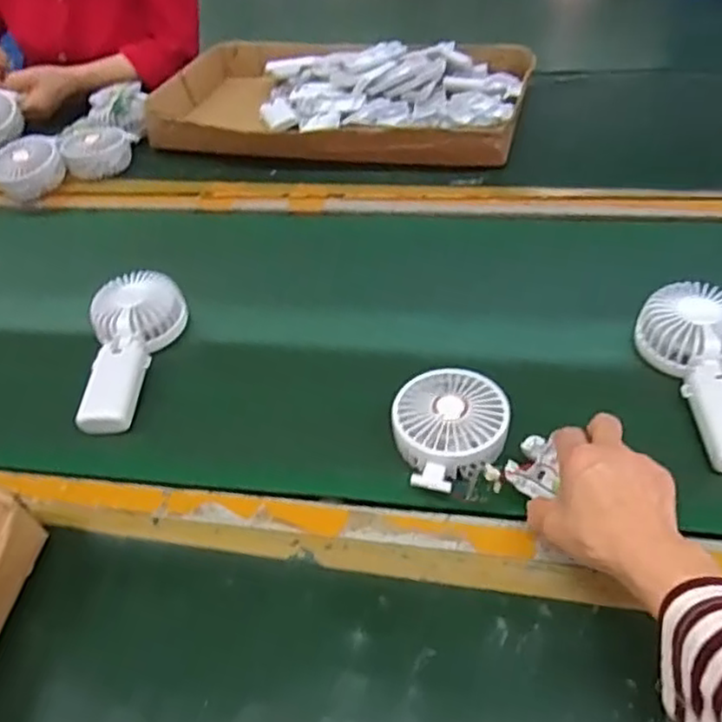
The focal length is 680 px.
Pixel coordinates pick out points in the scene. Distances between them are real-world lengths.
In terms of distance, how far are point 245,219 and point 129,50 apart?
56.4 cm

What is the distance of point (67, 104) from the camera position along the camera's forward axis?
44.25 inches

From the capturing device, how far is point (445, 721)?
40.1cm

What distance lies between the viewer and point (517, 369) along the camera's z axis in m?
0.654

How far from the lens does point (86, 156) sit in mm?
944

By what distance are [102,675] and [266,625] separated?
11.0 cm

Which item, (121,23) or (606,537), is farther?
(121,23)

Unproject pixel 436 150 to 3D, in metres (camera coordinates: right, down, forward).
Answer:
(0.100, -0.277, 0.898)

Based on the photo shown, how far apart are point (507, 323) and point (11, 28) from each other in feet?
3.533

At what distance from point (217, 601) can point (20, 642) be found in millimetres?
137

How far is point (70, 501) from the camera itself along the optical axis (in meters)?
0.529

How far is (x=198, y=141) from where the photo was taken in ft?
3.163

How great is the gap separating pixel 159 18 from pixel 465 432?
1021 millimetres

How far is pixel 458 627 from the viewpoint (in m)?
0.434

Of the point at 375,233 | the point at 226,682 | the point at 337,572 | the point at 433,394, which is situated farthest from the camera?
the point at 375,233

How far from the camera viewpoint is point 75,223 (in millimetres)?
897

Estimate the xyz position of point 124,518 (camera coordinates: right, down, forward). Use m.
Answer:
(-0.179, 0.119, 0.517)

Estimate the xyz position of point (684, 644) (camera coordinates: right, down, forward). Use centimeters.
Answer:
(15.5, 13.5, 32.6)

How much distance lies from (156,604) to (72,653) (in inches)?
2.40

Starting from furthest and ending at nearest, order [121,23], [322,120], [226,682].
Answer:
[121,23], [322,120], [226,682]

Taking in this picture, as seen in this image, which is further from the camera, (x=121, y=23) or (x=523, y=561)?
(x=121, y=23)

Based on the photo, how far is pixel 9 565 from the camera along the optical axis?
0.453 meters

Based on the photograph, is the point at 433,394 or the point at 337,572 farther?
the point at 433,394
